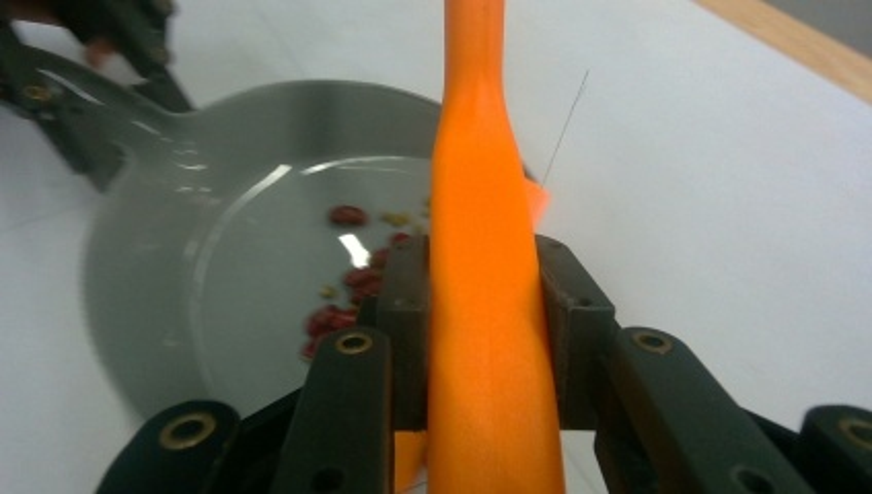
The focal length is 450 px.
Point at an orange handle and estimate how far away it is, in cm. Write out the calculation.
Location: (484, 270)
Edge pixels: (429, 251), (536, 245)
Size in the image = sqrt((536 - 429)^2 + (251 - 245)^2) = 107 px
True size ≈ 2.2 cm
Distance = focal length * true size / size in the image = 450 * 2.2 / 107 = 9.3 cm
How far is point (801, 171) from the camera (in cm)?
24.5
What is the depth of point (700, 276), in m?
0.203
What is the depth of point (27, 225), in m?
0.202
